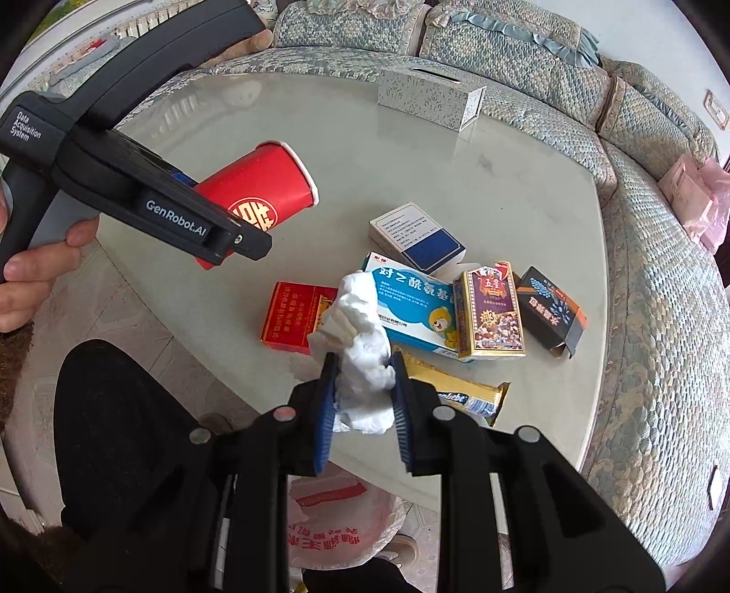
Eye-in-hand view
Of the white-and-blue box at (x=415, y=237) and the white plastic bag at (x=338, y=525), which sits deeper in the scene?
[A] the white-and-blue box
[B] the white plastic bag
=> B
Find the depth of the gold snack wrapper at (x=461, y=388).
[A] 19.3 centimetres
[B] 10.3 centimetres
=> A
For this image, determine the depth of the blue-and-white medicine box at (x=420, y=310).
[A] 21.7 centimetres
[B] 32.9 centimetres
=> A
